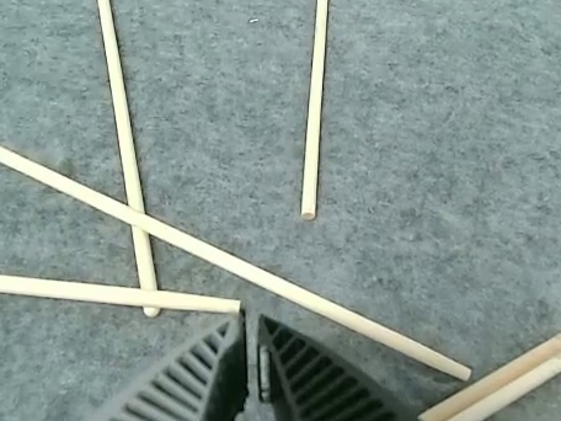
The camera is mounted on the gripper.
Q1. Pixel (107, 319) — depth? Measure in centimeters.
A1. 18.6 cm

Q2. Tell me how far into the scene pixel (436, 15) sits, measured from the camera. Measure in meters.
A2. 0.300 m

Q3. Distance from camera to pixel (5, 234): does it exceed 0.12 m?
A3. Yes

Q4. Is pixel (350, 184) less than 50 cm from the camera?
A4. Yes

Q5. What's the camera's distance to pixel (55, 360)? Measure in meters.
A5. 0.177 m

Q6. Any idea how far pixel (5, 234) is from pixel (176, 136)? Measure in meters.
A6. 0.074 m

